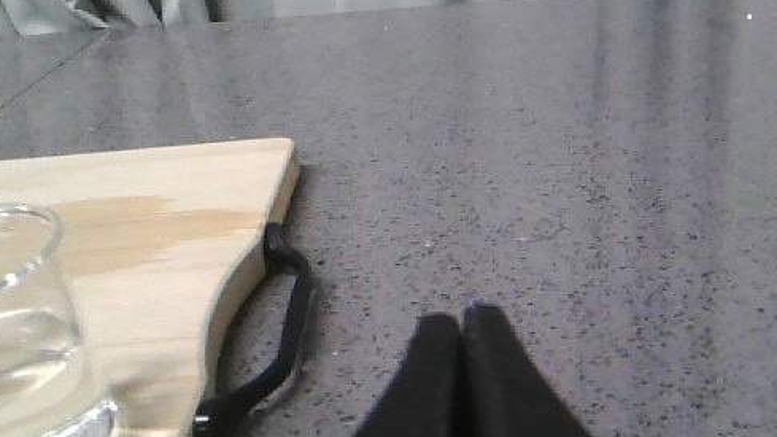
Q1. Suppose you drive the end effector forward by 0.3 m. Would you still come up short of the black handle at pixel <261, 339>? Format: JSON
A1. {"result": false}

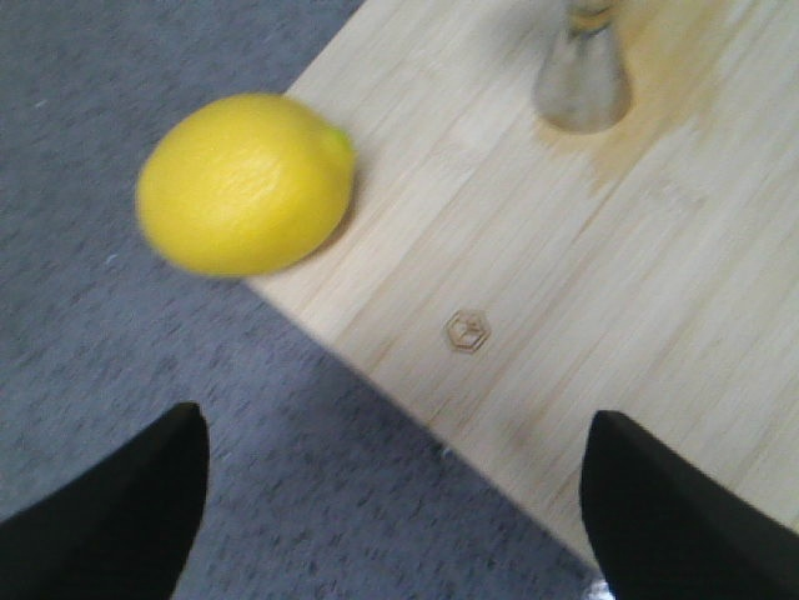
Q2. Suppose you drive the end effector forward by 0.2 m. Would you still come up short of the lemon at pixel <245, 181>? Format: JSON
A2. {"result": false}

